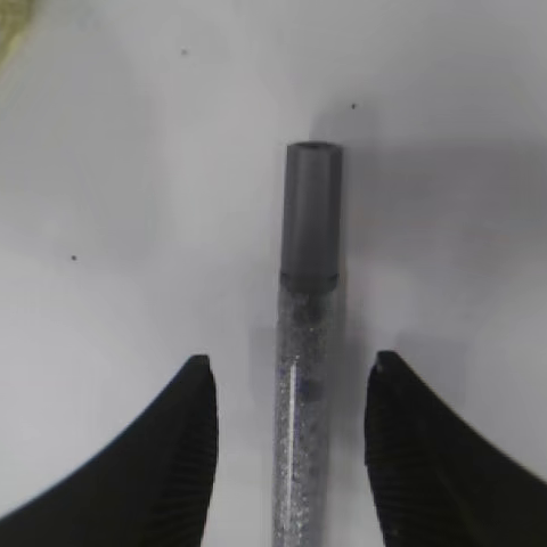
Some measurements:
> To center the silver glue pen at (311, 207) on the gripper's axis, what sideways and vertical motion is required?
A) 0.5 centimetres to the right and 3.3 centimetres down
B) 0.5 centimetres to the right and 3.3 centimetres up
B)
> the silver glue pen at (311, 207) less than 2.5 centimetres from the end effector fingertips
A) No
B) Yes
A)
